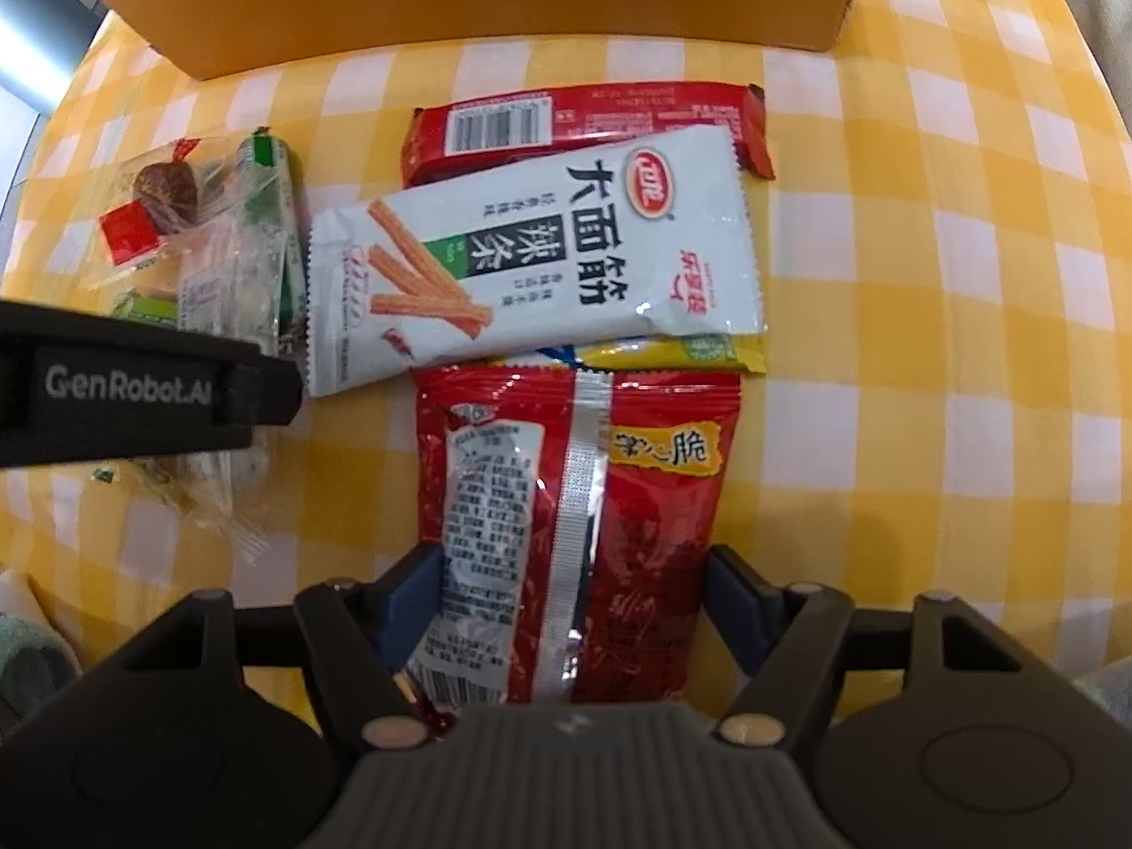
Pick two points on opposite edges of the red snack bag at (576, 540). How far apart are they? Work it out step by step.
Physical span ~ 6.9 cm
Edges: (422, 536), (708, 544)
Span in the image = sqrt((708 - 422)**2 + (544 - 536)**2) = 286 px
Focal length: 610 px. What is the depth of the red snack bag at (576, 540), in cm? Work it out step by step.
Distance = focal length * physical span / span in the image = 610 * 6.9 / 286 = 14.7 cm
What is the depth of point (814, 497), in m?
0.163
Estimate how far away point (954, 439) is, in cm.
15.9
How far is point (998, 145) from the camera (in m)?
0.170
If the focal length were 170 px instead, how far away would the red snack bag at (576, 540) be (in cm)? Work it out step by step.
Distance = focal length * physical span / span in the image = 170 * 6.9 / 286 = 4.1 cm
